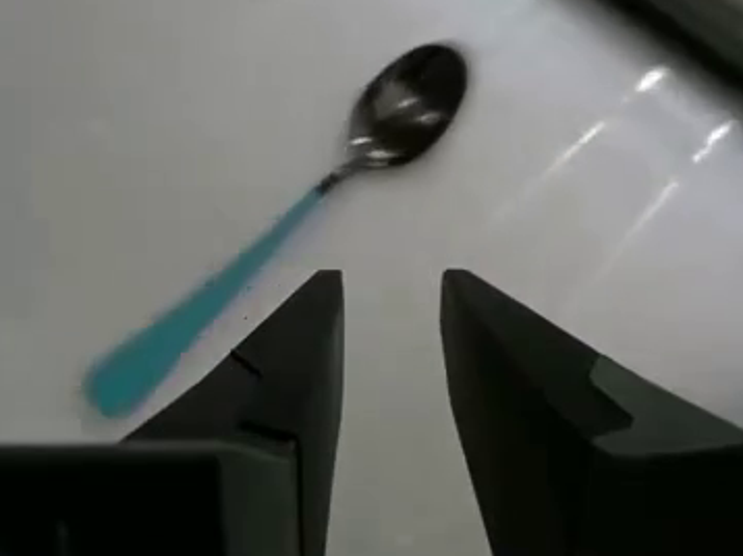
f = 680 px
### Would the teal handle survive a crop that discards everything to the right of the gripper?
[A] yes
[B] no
[A]

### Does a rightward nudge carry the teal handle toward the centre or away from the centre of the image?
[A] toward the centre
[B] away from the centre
[A]

